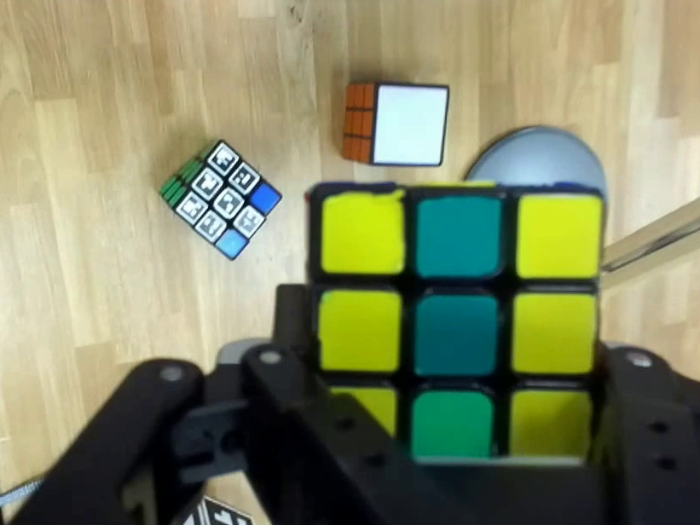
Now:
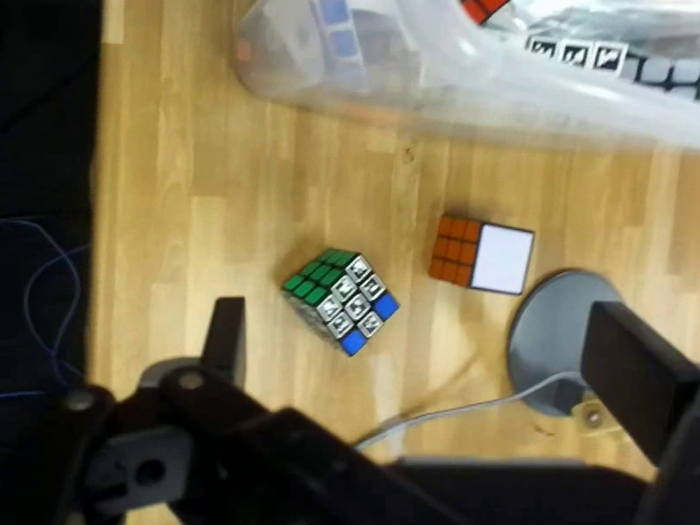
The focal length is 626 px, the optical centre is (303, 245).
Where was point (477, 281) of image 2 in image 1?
[381, 156]
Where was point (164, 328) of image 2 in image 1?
[33, 252]
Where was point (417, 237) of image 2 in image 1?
[320, 113]
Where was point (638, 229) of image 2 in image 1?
[613, 67]
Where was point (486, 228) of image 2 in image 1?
[382, 90]
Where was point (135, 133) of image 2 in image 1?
out of view
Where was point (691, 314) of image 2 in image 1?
[694, 162]
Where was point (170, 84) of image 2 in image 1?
out of view
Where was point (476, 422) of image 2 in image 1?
hidden
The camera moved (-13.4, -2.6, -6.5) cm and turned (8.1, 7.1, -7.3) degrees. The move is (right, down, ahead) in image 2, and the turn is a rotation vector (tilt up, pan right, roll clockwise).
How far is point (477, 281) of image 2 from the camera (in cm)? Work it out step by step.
Same point in image 1: (381, 156)
Lens distortion: small
Corrected for the turn = (381, 156) rotated by (-8.1, -7.1, 7.3) degrees = (308, 251)
Shift in x = 308 - 477 = -169 px
Pixels from centre = 308 - 303 = 5 px
Depth = (focal length · move right - pixels from centre · move ahead) / shift = (626 · (-13.4) - 5 · (-6.5)) / (-169) = (-8388.4 - (-32.5)) / (-169) = -8355.9 / (-169) = 49.4 cm
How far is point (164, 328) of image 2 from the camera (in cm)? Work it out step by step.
Same point in image 1: (33, 252)
Lens distortion: small
Corrected for the turn = (33, 252) rotated by (-8.1, -7.1, 7.3) degrees = (-72, 302)
Shift in x = -72 - 164 = -236 px
Pixels from centre = -72 - 303 = -375 px
Depth = (focal length · move right - pixels from centre · move ahead) / shift = (626 · (-13.4) - (-375) · (-6.5)) / (-236) = (-8388.4 - 2437.5) / (-236) = -10825.9 / (-236) = 45.9 cm
